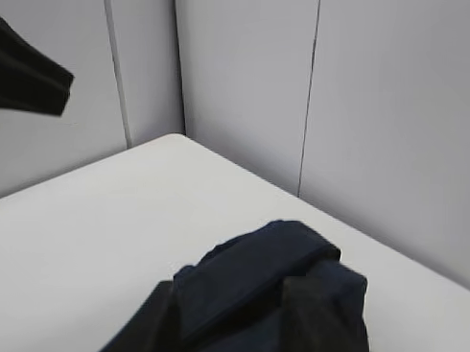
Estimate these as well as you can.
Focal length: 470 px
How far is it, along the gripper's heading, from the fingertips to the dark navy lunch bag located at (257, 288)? around 224 mm
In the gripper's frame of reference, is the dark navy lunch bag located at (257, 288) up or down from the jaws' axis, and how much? down 142 mm
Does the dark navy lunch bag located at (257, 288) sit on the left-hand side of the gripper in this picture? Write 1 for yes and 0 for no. 0
